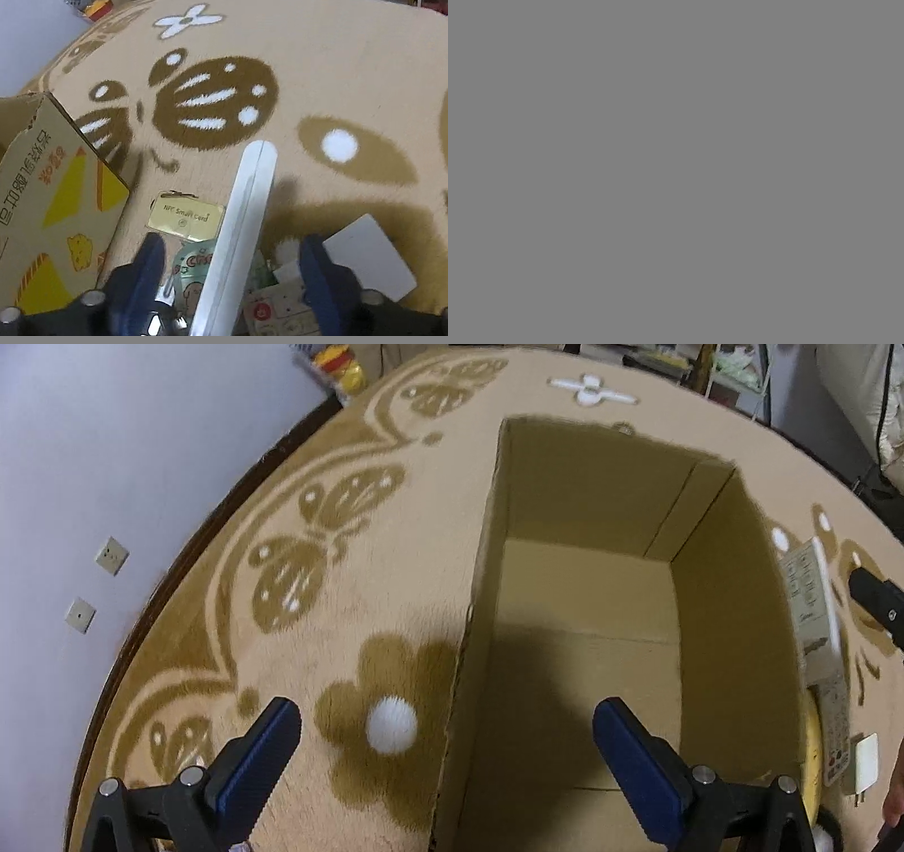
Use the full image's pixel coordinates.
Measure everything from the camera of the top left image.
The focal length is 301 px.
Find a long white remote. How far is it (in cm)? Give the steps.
Position in the image: (235, 253)
Edge pixels: (212, 259), (249, 270)
Apparent span = √((249 − 212)² + (270 − 259)²) = 39 px
True span ≈ 1.4 cm
Distance = focal length × true span / apparent span = 301 × 1.4 / 39 = 10.8 cm
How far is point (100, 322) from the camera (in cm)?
6.8
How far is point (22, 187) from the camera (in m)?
0.127
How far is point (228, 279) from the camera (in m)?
0.104
